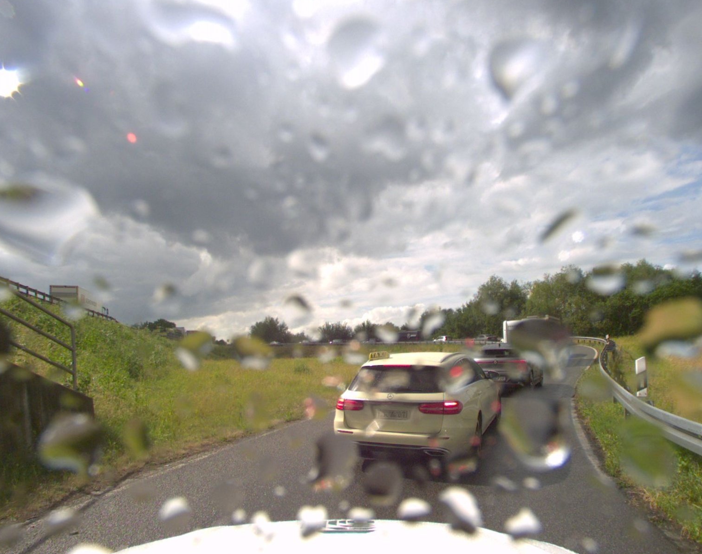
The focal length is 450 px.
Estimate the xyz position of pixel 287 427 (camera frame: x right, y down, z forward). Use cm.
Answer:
(-127, 295, 855)

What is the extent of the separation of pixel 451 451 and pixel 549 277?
74776 millimetres

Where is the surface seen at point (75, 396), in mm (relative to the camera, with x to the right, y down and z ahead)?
(-4750, 2034, 7315)

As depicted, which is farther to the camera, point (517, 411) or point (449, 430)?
point (517, 411)

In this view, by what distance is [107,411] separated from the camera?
8357 millimetres

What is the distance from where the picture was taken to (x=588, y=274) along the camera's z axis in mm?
76969

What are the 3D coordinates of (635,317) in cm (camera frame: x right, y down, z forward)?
(4147, 624, 6769)

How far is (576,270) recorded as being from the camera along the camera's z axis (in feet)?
233

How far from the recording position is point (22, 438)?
5.98m

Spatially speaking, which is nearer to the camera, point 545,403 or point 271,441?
point 271,441

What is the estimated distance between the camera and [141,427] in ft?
28.7

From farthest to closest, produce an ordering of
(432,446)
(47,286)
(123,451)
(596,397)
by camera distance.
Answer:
(47,286) → (596,397) → (123,451) → (432,446)

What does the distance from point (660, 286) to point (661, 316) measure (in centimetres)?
488

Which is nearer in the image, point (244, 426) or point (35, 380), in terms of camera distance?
point (35, 380)

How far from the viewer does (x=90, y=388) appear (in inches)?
313

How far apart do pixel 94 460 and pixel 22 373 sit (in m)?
1.80

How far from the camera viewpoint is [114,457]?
21.1 ft

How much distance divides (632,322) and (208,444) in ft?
233

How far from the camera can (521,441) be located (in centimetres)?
698

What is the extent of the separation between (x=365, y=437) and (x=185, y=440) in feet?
14.3

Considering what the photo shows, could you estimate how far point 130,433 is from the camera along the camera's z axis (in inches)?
317

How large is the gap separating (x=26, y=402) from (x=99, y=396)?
70.8 inches

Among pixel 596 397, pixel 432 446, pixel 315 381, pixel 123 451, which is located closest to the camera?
pixel 432 446
